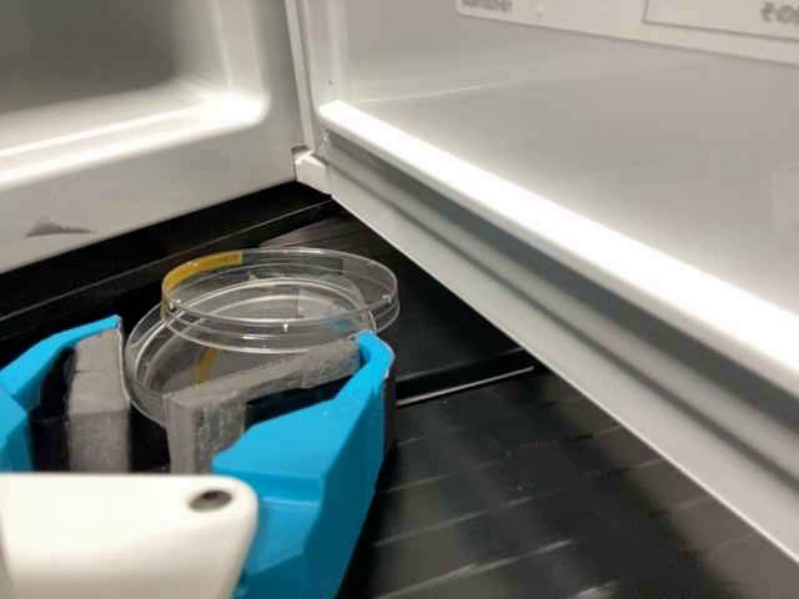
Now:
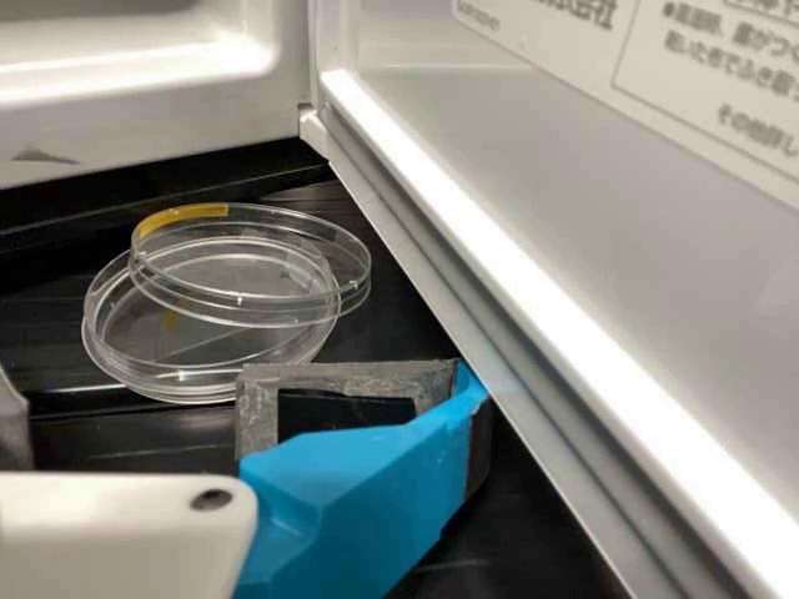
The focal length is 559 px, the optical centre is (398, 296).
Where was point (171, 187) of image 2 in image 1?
[182, 244]
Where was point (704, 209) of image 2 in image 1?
[765, 104]
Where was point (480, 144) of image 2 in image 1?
[504, 123]
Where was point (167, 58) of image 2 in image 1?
[161, 122]
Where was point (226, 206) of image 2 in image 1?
[240, 253]
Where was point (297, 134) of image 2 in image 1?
[294, 177]
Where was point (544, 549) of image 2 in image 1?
[636, 518]
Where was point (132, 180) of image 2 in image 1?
[143, 243]
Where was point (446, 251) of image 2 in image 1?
[483, 237]
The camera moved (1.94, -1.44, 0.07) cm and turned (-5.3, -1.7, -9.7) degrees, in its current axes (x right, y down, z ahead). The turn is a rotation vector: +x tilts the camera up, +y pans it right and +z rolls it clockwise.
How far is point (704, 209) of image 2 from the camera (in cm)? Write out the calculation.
In image 1: (765, 104)
Lens distortion: small
With the camera's turn undone = (765, 104) rotated by (5.3, 1.7, 9.7) degrees = (835, 110)
Parallax in x = 835 - 704 = 131 px
Pixels from centre = 835 - 398 = 437 px
Depth = (focal length · move right - pixels from centre · move ahead) / parallax = (559 · 1.94 - 437 · 0.07) / 131 = (1084.46 - 30.59) / 131 = 1053.87 / 131 = 8.0 cm
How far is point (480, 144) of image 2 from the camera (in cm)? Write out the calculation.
In image 1: (504, 123)
Lens distortion: small
With the camera's turn undone = (504, 123) rotated by (5.3, 1.7, 9.7) degrees = (558, 86)
Parallax in x = 558 - 480 = 78 px
Pixels from centre = 558 - 398 = 160 px
Depth = (focal length · move right - pixels from centre · move ahead) / parallax = (559 · 1.94 - 160 · 0.07) / 78 = (1084.46 - 11.2) / 78 = 1073.26 / 78 = 13.8 cm
